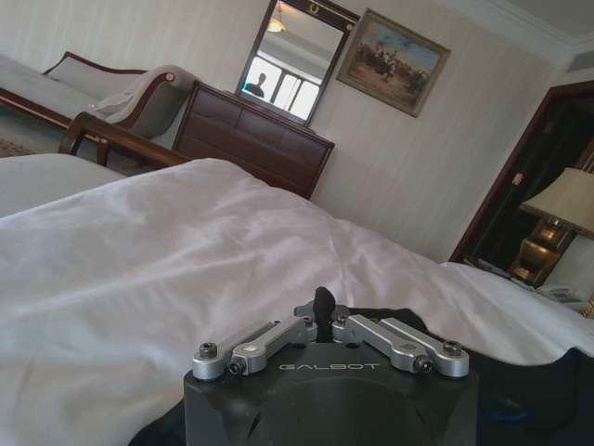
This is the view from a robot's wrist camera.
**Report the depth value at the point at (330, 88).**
It's roughly 321.0 cm from the lens.

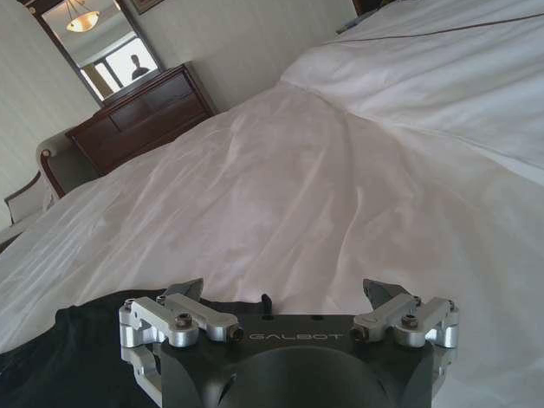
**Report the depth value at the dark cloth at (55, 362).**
It's roughly 40.6 cm from the lens.

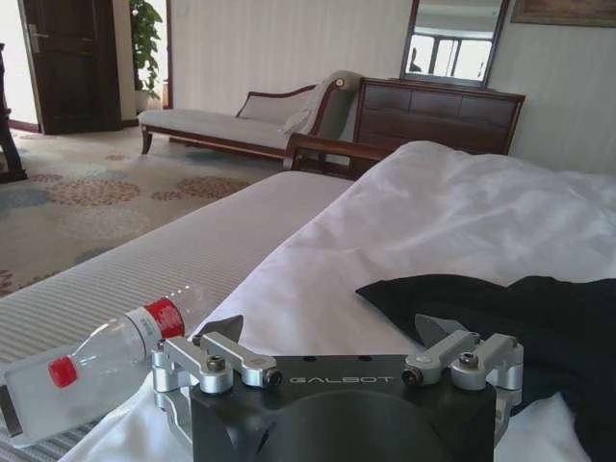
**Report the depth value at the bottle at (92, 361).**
It's roughly 43.9 cm from the lens.

